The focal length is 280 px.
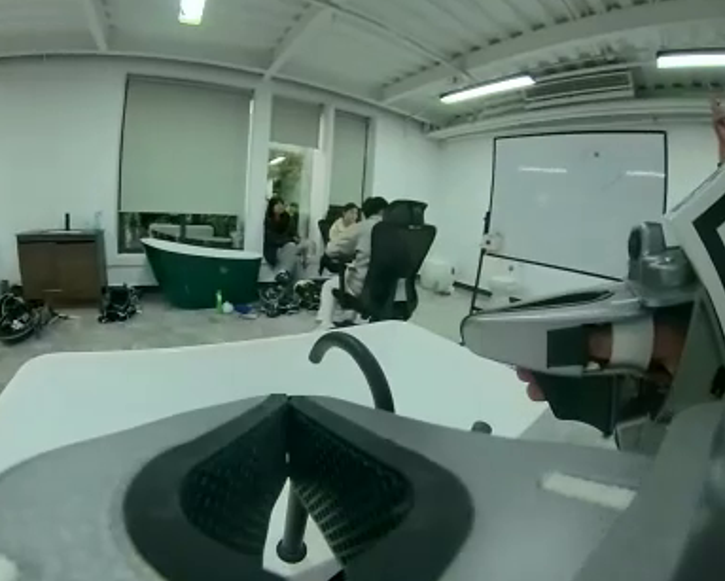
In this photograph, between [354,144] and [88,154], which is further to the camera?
[354,144]

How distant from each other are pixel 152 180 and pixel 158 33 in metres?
1.575

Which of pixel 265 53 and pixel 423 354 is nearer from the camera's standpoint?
pixel 423 354

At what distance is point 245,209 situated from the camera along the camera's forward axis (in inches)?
122.60

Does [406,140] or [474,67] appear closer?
[474,67]

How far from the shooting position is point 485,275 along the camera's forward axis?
4.299 m

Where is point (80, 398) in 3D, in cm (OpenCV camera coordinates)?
(-75.9, 34.1, 53.8)

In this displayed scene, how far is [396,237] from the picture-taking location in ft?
5.604

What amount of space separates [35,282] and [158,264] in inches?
46.11

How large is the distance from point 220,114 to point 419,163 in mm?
3158

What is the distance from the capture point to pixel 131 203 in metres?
2.269

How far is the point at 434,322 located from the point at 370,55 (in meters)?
2.922

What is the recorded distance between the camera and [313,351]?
0.453 m

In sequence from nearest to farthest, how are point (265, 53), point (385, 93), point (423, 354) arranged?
point (423, 354), point (265, 53), point (385, 93)

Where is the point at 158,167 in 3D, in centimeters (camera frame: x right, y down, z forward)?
(-212.4, -131.3, 234.0)

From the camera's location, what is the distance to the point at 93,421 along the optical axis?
22.01 inches

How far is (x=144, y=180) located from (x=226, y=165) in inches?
37.52

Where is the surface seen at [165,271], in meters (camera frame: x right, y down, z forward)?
(-1.722, -0.139, 2.128)

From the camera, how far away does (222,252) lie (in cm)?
254.7

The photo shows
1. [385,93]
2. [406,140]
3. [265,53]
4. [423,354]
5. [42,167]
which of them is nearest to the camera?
[423,354]

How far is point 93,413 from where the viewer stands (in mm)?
561

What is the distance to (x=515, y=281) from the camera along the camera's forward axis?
355.0cm

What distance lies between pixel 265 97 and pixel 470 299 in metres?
3.757
